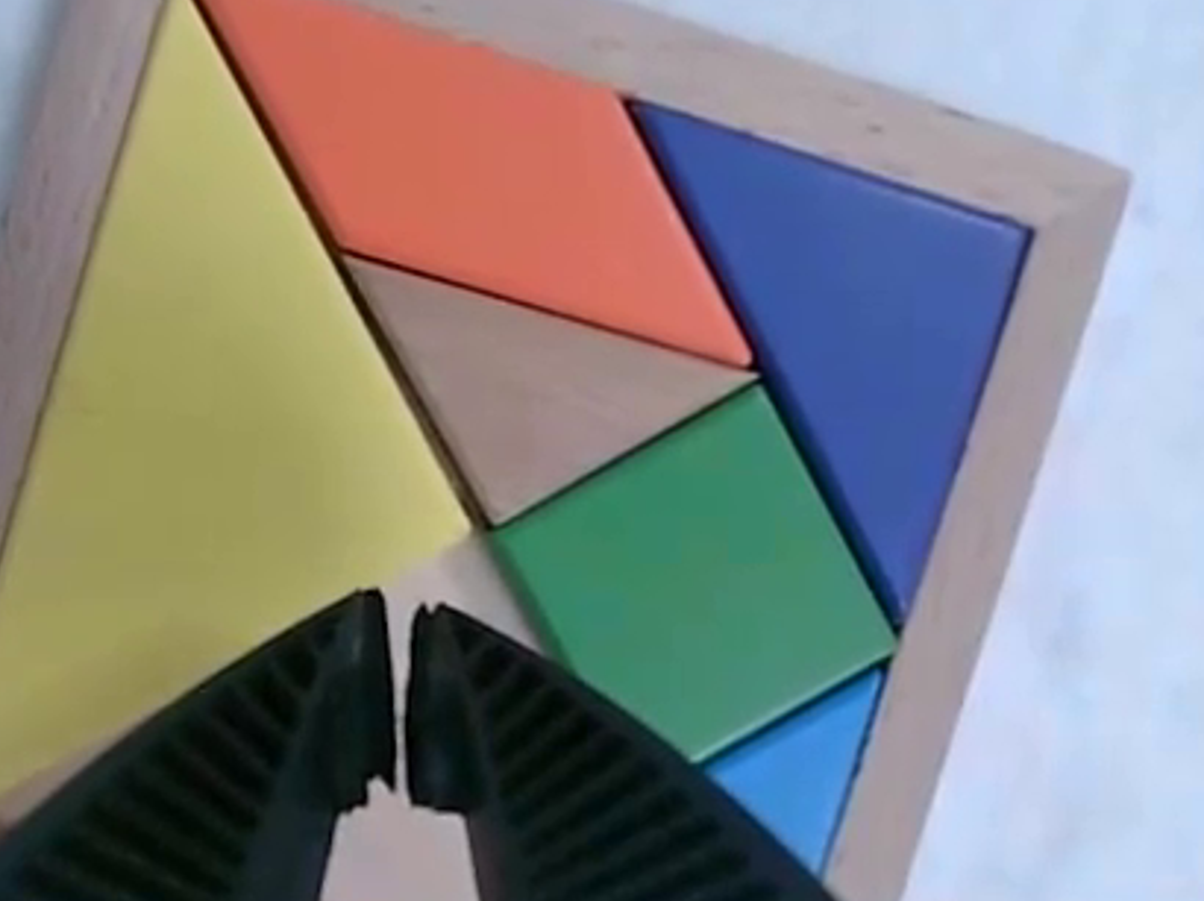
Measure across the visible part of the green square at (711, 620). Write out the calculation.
Actual size ≈ 3.6 cm
Edge pixels: (623, 458), (768, 724)
Size in pixels = √((768 - 623)² + (724 - 458)²) = 303 px
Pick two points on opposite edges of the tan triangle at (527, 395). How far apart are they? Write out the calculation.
Actual size ≈ 2.5 cm
Edge pixels: (491, 519), (551, 314)
Size in pixels = √((551 - 491)² + (519 - 314)²) = 214 px
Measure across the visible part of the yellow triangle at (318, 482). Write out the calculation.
Actual size ≈ 5.0 cm
Edge pixels: (49, 403), (468, 527)
Size in pixels = √((468 - 49)² + (527 - 403)²) = 437 px
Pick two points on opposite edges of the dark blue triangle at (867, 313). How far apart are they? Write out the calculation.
Actual size ≈ 3.5 cm
Edge pixels: (762, 365), (1026, 236)
Size in pixels = √((1026 - 762)² + (365 - 236)²) = 294 px
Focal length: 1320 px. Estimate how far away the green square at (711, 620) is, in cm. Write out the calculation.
Depth = focal length × actual size / size in pixels = 1320 × 3.6 / 303 = 15.7 cm
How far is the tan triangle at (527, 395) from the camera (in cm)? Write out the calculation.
Depth = focal length × actual size / size in pixels = 1320 × 2.5 / 214 = 15.4 cm
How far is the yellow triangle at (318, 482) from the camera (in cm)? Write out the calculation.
Depth = focal length × actual size / size in pixels = 1320 × 5.0 / 437 = 15.1 cm
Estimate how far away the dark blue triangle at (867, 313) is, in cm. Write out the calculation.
Depth = focal length × actual size / size in pixels = 1320 × 3.5 / 294 = 15.7 cm
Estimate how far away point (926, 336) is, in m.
0.16
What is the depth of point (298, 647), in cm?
12.2
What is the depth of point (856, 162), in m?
0.15
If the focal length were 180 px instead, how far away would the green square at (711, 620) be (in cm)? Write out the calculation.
Depth = focal length × actual size / size in pixels = 180 × 3.6 / 303 = 2.1 cm
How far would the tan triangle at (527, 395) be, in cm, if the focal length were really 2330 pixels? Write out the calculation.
Depth = focal length × actual size / size in pixels = 2330 × 2.5 / 214 = 27.2 cm
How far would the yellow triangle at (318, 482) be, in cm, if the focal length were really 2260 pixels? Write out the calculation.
Depth = focal length × actual size / size in pixels = 2260 × 5.0 / 437 = 25.9 cm
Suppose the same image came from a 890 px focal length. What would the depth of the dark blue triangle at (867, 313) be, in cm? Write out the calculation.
Depth = focal length × actual size / size in pixels = 890 × 3.5 / 294 = 10.6 cm
